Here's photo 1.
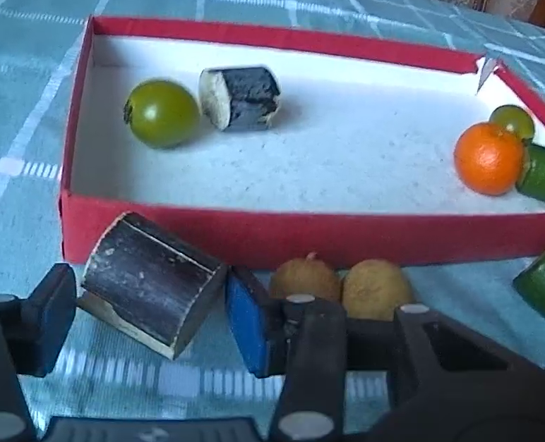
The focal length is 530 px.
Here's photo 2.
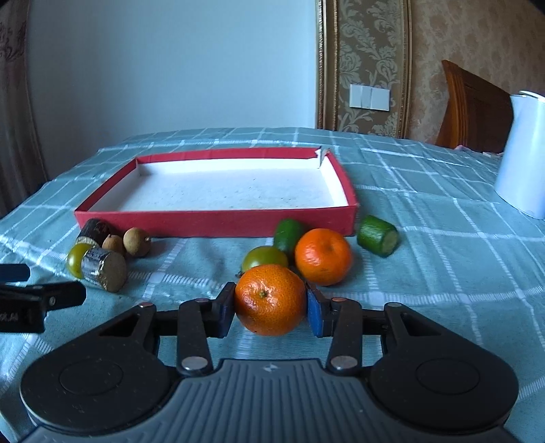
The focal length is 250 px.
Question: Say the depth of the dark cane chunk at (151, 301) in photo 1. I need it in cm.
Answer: 13.5 cm

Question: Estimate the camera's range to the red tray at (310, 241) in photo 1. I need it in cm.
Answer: 19.7 cm

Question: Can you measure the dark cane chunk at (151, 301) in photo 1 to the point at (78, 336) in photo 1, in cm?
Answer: 4.7 cm

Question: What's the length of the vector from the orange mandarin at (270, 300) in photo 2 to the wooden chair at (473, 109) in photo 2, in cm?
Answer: 128.6 cm

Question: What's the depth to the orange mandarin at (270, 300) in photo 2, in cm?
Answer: 11.4 cm

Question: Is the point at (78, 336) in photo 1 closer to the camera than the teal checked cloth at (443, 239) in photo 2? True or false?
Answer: true

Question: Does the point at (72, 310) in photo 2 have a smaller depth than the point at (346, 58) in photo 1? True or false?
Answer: true

